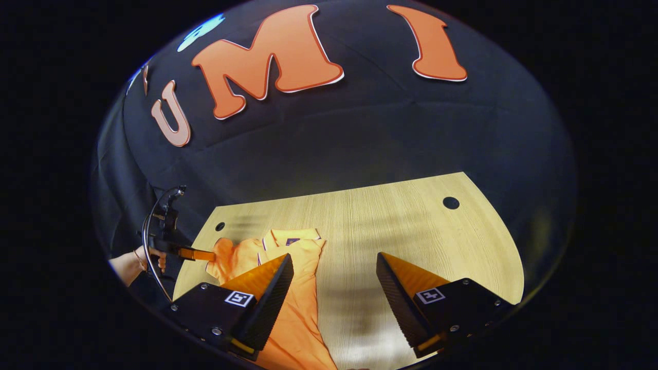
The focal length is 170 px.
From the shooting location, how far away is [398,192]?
0.479 m

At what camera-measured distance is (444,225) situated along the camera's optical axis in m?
0.336

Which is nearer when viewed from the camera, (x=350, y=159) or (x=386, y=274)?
(x=386, y=274)

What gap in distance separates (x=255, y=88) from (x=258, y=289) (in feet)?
1.372

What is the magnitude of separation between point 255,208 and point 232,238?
167 millimetres

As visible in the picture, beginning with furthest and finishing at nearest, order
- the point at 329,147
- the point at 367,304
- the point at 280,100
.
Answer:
the point at 329,147 > the point at 280,100 > the point at 367,304

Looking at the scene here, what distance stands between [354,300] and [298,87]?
0.516 metres

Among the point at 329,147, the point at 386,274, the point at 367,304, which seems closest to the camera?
the point at 386,274

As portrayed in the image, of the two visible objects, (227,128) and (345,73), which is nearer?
(345,73)

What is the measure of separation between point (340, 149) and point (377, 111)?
153 mm

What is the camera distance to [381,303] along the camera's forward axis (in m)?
0.230

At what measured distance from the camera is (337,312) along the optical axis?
23.7cm

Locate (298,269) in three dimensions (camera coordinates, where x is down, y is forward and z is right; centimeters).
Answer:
(21.6, 34.6, -7.5)

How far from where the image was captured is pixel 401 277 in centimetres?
9.2

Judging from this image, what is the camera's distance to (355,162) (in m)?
0.462

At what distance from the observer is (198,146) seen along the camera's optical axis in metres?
0.420

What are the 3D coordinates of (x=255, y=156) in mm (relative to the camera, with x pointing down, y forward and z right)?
(-111, 456, -226)

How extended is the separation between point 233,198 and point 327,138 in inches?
20.07

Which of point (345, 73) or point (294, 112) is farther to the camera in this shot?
point (294, 112)

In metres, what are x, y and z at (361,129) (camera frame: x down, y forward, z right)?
(-0.167, 0.376, 0.077)

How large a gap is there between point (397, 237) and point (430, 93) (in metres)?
0.404

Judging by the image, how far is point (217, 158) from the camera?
1.503ft

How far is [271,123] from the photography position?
0.370 m
